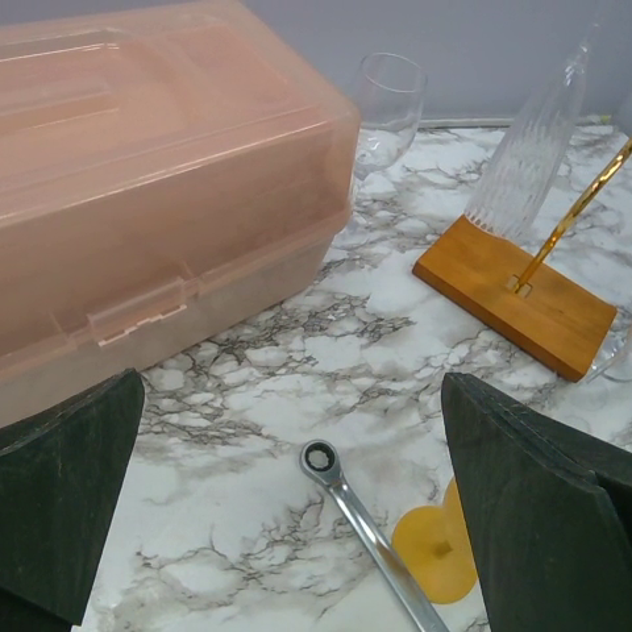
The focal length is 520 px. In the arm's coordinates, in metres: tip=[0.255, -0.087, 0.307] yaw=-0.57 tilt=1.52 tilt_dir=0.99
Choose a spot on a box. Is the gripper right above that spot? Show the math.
Box: pixel (119, 183)
Where the gripper would land: (230, 580)
Gap right in the picture ≈ -0.096 m
Gap up in the picture ≈ 0.170 m
Picture right, in the arm's axes = (cos(yaw), sin(yaw)) = (cos(-0.57), sin(-0.57)) = (0.842, -0.540)
Picture up, in the arm's axes = (-sin(yaw), cos(yaw)) = (0.540, 0.842)
Move = gap right * picture right + gap up * picture up = -0.096 * (0.842, -0.540) + 0.170 * (0.540, 0.842) = (0.011, 0.195) m
Goal = tip + move = (0.255, -0.087) + (0.011, 0.195) = (0.266, 0.108) m
Distance to move = sqrt(0.011^2 + 0.195^2) = 0.195 m
Lined up (within 0.02 m)? 0.195 >= 0.02, so no
